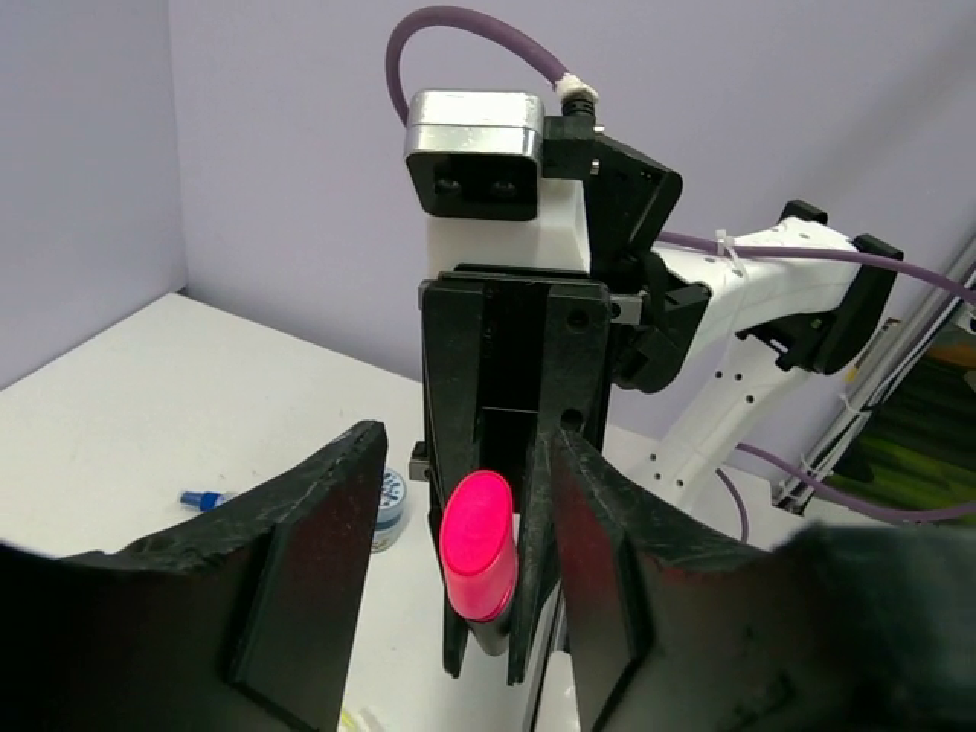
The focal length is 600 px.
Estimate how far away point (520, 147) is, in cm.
17.9
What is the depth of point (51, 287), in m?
0.731
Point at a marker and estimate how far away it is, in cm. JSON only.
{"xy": [479, 557], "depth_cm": 13.8}
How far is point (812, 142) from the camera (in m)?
0.644
